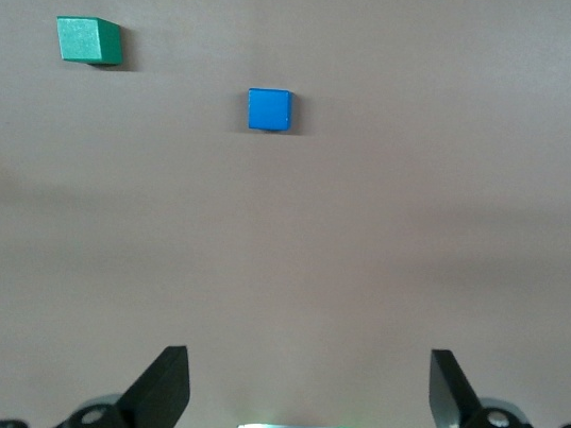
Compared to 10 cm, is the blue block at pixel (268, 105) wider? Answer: no
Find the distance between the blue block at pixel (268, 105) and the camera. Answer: 51 cm
